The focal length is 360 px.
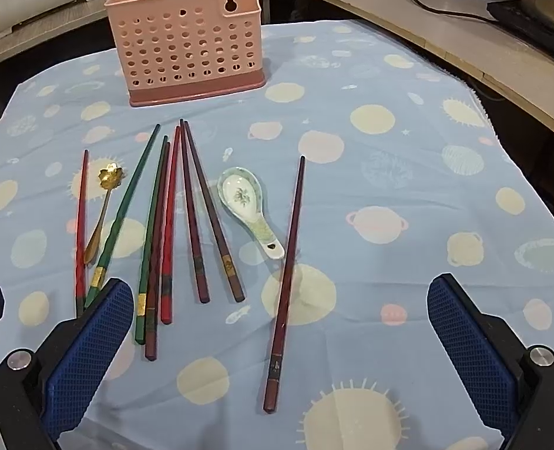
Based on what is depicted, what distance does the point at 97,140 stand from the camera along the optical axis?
0.40 m

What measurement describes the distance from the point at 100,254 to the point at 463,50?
0.55 m

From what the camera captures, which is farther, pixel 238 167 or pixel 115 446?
pixel 238 167

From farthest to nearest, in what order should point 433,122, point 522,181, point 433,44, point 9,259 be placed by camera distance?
point 433,44 > point 433,122 > point 522,181 > point 9,259

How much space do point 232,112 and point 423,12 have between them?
448 millimetres

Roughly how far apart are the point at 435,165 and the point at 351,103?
13.7 cm

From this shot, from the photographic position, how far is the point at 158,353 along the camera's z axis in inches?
9.47

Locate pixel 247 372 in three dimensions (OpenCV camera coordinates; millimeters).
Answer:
(-20, 100, 231)

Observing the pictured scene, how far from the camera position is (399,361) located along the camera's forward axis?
0.23 meters

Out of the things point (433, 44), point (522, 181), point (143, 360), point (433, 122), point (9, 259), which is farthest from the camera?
point (433, 44)

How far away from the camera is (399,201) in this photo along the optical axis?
12.62 inches

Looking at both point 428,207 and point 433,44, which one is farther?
point 433,44

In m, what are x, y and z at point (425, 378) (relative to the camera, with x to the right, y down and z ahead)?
(0.099, 0.108, 0.220)

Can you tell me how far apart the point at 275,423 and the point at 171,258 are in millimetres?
153

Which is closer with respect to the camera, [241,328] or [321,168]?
[241,328]

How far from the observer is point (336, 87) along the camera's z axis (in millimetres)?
447

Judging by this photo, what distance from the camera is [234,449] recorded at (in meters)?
0.20

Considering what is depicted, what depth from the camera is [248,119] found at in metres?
0.41

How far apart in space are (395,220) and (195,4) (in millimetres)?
315

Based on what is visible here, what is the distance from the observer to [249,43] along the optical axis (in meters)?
0.41

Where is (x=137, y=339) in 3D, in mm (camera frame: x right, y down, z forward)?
(-99, 85, 241)

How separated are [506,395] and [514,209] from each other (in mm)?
309

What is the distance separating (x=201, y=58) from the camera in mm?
406
